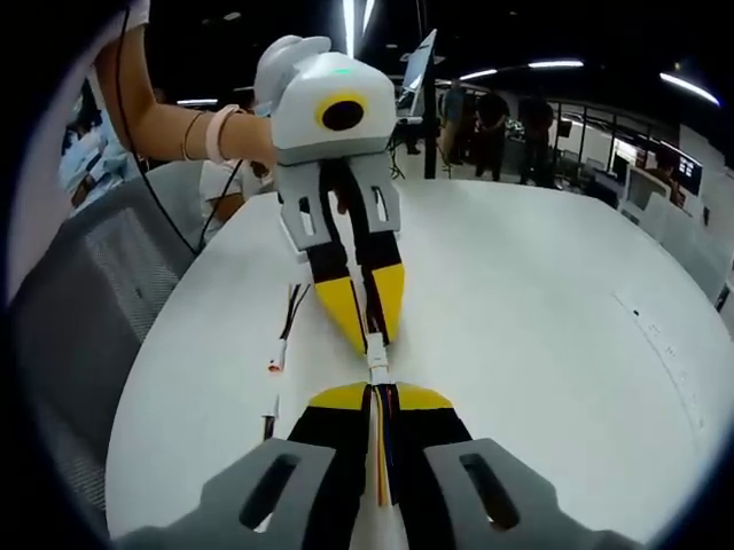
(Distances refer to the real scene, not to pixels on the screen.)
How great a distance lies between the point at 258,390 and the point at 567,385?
0.764ft

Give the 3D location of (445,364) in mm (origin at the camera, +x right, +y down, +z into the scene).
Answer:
(51, 62, 161)

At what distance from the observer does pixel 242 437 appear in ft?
0.377

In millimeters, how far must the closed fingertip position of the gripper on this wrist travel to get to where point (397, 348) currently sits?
48

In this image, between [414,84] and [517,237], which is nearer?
[517,237]

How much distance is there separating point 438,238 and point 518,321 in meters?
0.157

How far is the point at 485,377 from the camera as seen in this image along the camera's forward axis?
14.9 cm

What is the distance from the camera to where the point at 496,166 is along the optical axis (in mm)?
3362

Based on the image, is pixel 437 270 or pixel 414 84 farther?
pixel 414 84

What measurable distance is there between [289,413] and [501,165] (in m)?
4.506

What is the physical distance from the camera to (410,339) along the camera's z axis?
0.181 metres

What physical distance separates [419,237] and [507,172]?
4297 mm

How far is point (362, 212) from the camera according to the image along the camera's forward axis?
0.156 meters

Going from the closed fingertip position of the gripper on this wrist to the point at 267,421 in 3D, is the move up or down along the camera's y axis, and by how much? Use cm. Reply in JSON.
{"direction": "down", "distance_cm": 3.7}

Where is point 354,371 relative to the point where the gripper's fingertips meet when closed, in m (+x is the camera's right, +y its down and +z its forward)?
(-0.025, 0.010, 0.033)

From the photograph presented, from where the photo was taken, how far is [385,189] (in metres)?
0.157

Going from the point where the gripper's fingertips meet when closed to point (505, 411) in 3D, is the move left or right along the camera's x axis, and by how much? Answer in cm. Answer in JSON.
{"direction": "right", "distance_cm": 7.5}

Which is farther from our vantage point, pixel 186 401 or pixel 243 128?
pixel 243 128

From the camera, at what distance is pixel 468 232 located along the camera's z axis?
1.066 ft

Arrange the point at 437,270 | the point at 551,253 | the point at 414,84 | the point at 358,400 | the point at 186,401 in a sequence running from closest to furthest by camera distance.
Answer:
1. the point at 358,400
2. the point at 186,401
3. the point at 437,270
4. the point at 551,253
5. the point at 414,84

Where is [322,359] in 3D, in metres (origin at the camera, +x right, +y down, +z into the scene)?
(-0.038, 0.060, 0.169)

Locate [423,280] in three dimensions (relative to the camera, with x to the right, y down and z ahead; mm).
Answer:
(49, 2, 240)

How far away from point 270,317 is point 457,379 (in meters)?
0.163

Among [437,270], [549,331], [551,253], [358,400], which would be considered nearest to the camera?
[358,400]

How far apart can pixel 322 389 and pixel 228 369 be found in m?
0.081

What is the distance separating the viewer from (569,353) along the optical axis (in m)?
0.152

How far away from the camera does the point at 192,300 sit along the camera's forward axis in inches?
8.69
